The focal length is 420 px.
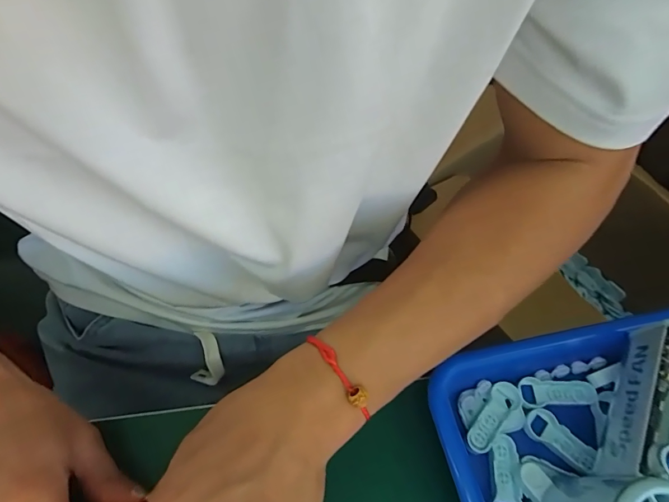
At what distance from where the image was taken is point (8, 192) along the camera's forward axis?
0.19 meters

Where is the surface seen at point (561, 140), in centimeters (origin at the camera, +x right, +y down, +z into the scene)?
(10.4, -5.1, 20.0)

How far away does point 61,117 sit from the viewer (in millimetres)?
152

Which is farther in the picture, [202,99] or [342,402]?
[342,402]

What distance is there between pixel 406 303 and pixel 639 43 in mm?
132

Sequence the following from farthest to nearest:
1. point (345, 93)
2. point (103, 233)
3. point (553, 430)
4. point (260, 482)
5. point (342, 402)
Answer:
point (553, 430), point (103, 233), point (342, 402), point (260, 482), point (345, 93)

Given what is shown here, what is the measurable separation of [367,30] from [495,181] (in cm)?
11.4

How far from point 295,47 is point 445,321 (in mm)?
138

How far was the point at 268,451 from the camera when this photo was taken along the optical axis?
0.18 meters

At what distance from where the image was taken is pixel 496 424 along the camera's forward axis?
26.1cm

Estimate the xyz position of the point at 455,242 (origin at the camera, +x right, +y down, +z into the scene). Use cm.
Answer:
(6.2, -0.4, 21.9)

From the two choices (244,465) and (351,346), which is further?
(351,346)

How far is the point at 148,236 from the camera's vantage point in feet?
0.72

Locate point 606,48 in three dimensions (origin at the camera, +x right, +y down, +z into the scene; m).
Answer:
(0.099, -0.073, 0.160)

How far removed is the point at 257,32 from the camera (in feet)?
0.44

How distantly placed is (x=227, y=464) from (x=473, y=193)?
0.578 feet

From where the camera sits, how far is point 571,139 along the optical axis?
0.20 m

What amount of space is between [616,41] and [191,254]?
0.698 feet

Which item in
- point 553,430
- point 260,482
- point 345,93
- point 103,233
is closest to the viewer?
point 345,93

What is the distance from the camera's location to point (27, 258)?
0.34 meters

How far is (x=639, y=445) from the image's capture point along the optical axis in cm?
21.9
